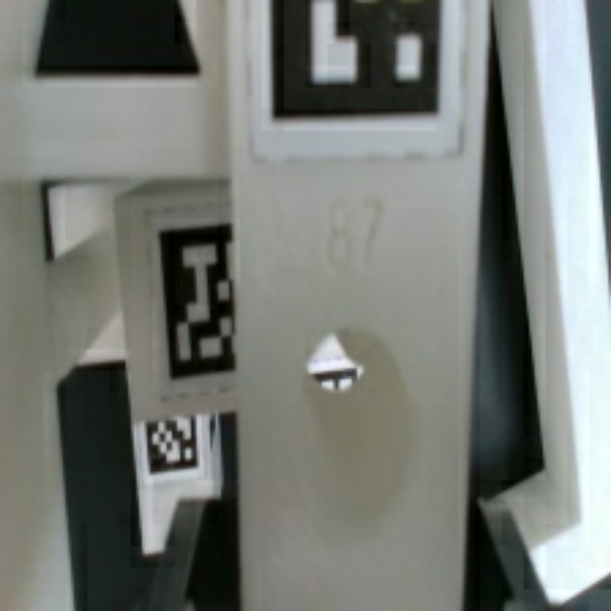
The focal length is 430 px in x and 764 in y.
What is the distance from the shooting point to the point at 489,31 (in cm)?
19.1

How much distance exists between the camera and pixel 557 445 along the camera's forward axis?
0.203 m

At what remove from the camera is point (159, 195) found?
0.101 m

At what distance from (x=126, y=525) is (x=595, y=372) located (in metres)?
0.220

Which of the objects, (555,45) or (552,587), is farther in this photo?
(552,587)

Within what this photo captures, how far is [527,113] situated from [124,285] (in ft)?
0.525

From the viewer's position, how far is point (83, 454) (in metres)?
0.209

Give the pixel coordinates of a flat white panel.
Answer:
(355, 246)

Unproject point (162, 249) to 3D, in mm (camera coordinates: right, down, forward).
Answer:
(-35, -7, 103)

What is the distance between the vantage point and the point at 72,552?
216mm

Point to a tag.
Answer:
[361, 50]

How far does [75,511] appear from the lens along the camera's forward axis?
8.38 inches

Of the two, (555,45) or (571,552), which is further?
(571,552)

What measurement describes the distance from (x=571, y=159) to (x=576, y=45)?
0.080 feet

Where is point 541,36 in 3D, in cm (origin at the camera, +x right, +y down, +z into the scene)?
(8.8, -5.6, 16.4)

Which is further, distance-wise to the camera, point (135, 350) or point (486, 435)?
point (486, 435)

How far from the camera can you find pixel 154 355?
0.350 feet

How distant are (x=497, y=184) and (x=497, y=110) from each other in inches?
0.74

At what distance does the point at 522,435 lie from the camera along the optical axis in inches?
8.56
